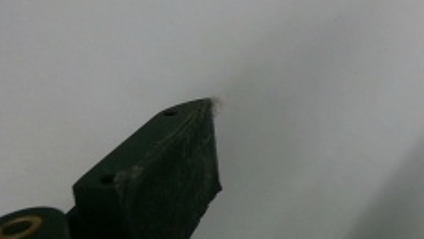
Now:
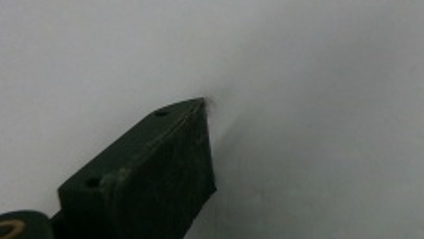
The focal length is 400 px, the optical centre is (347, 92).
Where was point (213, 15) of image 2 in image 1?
[332, 113]
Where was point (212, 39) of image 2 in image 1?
[332, 132]
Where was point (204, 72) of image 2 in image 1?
[327, 158]
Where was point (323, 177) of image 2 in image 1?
out of view
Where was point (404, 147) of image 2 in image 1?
out of view
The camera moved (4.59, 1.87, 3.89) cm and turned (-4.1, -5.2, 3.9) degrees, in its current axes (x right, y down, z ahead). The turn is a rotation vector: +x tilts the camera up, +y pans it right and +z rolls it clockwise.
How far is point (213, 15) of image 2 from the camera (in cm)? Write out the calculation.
In image 1: (332, 113)
Lens distortion: small
With the camera's turn undone = (332, 113) rotated by (4.1, 5.2, -3.9) degrees = (369, 84)
Shift in x = 369 − 213 = 156 px
Pixels from centre = 369 − 347 = 22 px
Depth = (focal length × move right − pixels from centre × move ahead) / shift = (400 × 4.59 − 22 × 3.89) / 156 = (1836 − 85.58) / 156 = 1750.42 / 156 = 11.2 cm
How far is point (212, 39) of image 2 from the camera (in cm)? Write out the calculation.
In image 1: (332, 132)
Lens distortion: small
With the camera's turn undone = (332, 132) rotated by (4.1, 5.2, -3.9) degrees = (370, 103)
Shift in x = 370 − 212 = 158 px
Pixels from centre = 370 − 347 = 23 px
Depth = (focal length × move right − pixels from centre × move ahead) / shift = (400 × 4.59 − 23 × 3.89) / 158 = (1836 − 89.47) / 158 = 1746.53 / 158 = 11.1 cm
